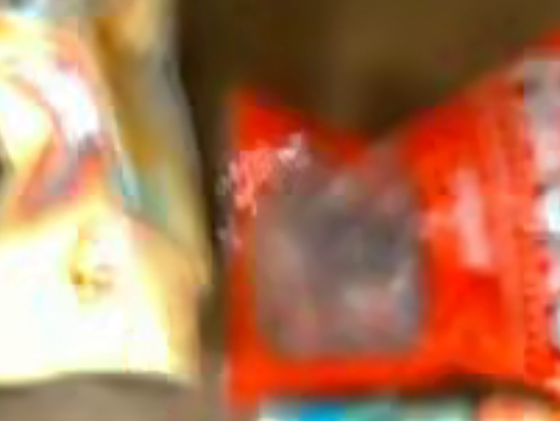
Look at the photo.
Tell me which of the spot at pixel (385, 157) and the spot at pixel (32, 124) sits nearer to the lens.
the spot at pixel (385, 157)
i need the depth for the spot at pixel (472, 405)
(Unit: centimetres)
28.2 cm
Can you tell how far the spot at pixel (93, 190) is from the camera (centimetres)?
33.6 cm
